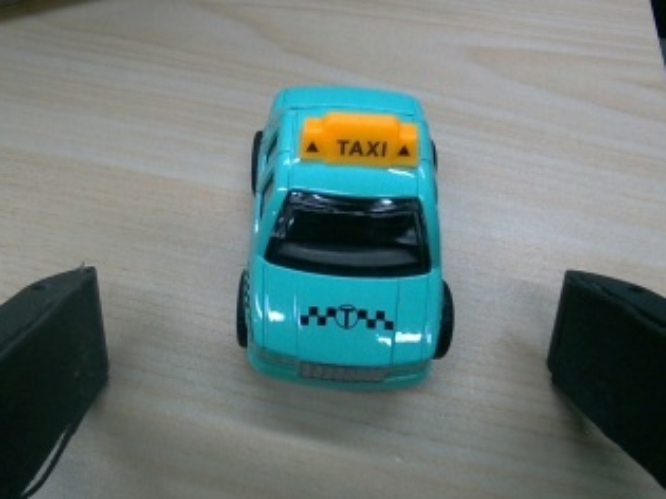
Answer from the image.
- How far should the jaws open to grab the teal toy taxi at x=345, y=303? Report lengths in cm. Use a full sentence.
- The true width of the teal toy taxi at x=345, y=303 is 3.3 centimeters.
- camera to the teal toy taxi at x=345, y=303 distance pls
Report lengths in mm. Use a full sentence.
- The teal toy taxi at x=345, y=303 appears at a camera distance of 79 millimeters.
